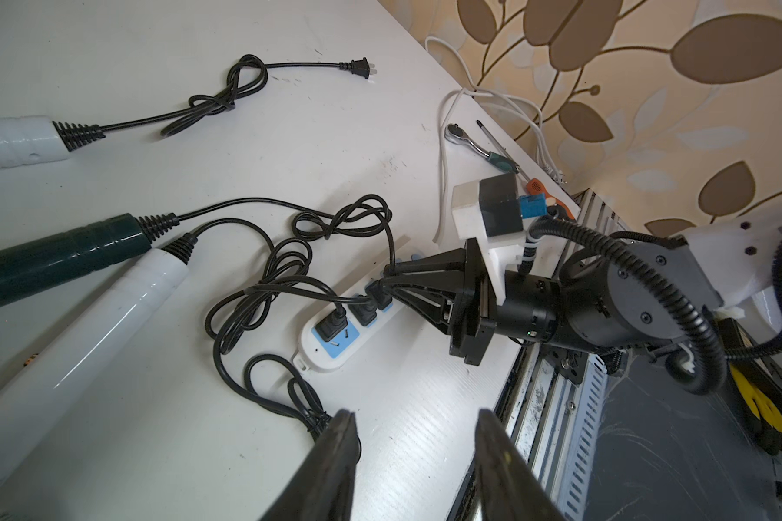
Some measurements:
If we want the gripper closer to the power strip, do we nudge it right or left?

left

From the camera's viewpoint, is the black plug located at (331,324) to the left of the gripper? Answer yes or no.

Yes

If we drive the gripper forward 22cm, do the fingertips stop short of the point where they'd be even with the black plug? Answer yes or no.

No

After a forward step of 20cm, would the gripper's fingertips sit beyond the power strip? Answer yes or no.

Yes

